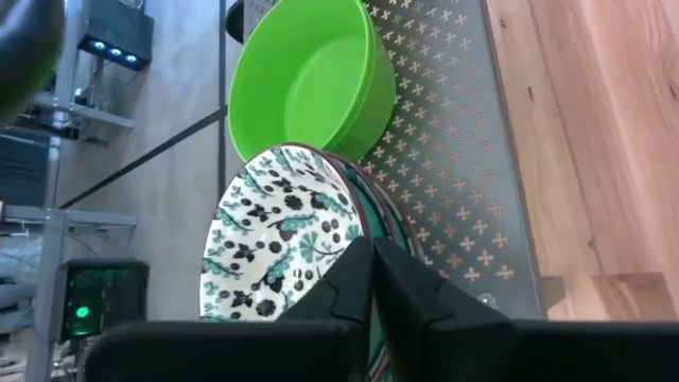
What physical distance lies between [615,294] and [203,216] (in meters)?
1.968

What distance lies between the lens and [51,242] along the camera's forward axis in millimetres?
2288

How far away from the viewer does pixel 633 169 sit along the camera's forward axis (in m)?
0.246

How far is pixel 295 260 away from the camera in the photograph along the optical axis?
0.191 metres

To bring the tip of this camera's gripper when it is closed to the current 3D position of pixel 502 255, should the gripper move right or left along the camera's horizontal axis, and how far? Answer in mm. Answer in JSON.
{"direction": "right", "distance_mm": 69}

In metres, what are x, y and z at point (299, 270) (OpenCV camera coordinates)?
(-0.023, 0.041, 0.189)

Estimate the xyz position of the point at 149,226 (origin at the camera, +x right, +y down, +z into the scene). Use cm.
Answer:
(-133.6, 22.1, 237.0)

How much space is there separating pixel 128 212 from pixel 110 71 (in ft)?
5.653

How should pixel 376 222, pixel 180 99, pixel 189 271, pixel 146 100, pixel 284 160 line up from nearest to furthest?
1. pixel 376 222
2. pixel 284 160
3. pixel 189 271
4. pixel 180 99
5. pixel 146 100

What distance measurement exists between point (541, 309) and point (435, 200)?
0.073 m

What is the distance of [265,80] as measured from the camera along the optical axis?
0.262m

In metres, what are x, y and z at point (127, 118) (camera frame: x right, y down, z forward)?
(-1.892, -0.676, 3.016)

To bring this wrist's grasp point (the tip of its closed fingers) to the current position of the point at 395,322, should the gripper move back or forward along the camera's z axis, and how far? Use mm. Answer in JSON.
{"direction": "back", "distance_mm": 29}

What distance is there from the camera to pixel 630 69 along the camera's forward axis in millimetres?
256

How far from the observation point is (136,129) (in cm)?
285.8

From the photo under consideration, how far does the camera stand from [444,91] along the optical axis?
20.0 centimetres

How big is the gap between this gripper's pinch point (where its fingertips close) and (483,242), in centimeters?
8.9

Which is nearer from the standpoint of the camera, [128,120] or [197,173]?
[197,173]

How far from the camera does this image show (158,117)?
261.8cm

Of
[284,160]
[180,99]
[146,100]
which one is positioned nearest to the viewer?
[284,160]

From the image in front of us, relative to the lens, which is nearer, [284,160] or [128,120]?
[284,160]

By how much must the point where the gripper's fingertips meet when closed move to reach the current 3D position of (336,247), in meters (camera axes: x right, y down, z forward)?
(-0.013, 0.008, 0.066)

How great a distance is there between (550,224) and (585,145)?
0.219 feet

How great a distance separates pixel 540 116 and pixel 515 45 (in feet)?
0.242

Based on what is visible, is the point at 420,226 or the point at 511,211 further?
the point at 420,226

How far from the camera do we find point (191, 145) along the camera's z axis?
216.0cm

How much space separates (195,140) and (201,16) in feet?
3.516
